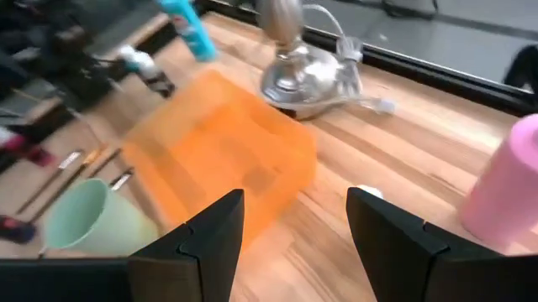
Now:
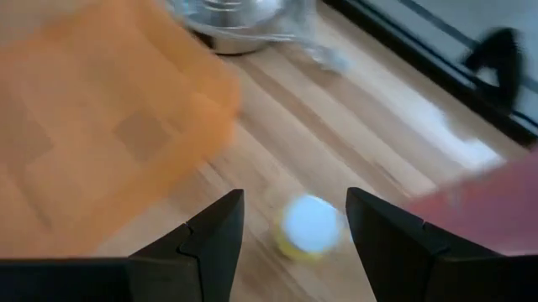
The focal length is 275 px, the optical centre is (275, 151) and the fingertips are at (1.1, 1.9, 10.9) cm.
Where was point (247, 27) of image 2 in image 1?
[315, 98]
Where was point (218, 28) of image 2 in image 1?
[295, 103]
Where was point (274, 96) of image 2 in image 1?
[342, 140]
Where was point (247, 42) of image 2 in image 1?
[317, 107]
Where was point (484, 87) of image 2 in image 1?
[529, 97]
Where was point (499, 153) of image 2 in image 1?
out of view
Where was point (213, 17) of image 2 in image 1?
[292, 96]
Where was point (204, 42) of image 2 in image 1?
[287, 114]
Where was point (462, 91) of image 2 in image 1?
[507, 105]
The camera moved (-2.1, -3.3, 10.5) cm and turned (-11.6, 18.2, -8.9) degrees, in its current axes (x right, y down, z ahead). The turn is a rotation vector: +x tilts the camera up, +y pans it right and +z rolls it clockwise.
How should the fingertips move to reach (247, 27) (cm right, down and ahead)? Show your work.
Same point in image 1: (315, 98)
Lens distortion: small, but the shift is too small to rely on once the turn is undone
Estimated depth ≈ 26.3 cm
Right of the camera ≈ -2.6 cm
Down from the camera ≈ -12.0 cm
Offset = (right, down, depth) − fingertips = (-2.6, -12.0, 26.3) − (1.1, 1.9, 10.9) = (-3.7, -13.9, 15.4) cm
Between the fingers? no
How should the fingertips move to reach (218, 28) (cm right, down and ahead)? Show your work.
Same point in image 1: (295, 103)
Lens distortion: small, but the shift is too small to rely on once the turn is undone
Estimated depth ≈ 25.8 cm
Right of the camera ≈ -5.3 cm
Down from the camera ≈ -11.7 cm
Offset = (right, down, depth) − fingertips = (-5.3, -11.7, 25.8) − (1.1, 1.9, 10.9) = (-6.4, -13.6, 14.9) cm
Between the fingers? no
